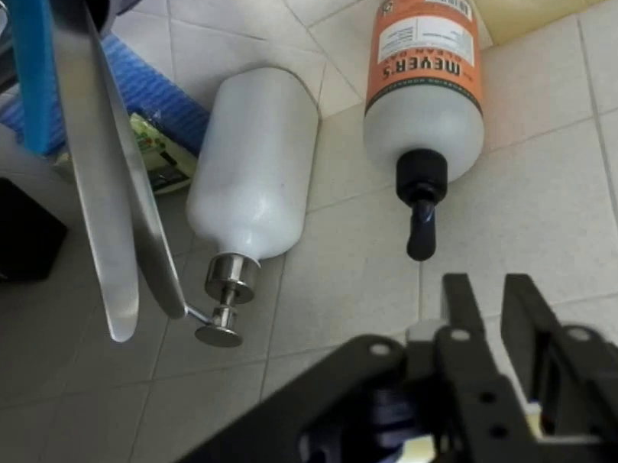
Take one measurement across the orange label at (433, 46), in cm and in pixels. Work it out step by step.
Real span ≈ 6.1 cm
Opposite edges: (371, 47), (478, 46)
Span in the image = √((478 − 371)² + (47 − 46)²) = 107 px
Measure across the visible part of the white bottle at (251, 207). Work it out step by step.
Real span ≈ 7.5 cm
Opposite edges: (188, 198), (304, 215)
Span in the image = √((304 − 188)² + (215 − 198)²) = 117 px
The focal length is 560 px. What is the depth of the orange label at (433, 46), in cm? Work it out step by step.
Distance from the camera = focal length × real span ÷ span in the image = 560 × 6.1 ÷ 107 = 31.9 cm
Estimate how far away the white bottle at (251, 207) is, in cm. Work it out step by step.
Distance from the camera = focal length × real span ÷ span in the image = 560 × 7.5 ÷ 117 = 35.9 cm
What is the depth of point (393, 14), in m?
0.329
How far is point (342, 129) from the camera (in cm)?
43.0
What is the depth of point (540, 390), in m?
0.137
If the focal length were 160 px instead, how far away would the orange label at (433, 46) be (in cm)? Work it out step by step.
Distance from the camera = focal length × real span ÷ span in the image = 160 × 6.1 ÷ 107 = 9.1 cm
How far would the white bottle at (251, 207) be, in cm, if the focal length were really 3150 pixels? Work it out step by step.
Distance from the camera = focal length × real span ÷ span in the image = 3150 × 7.5 ÷ 117 = 201.9 cm
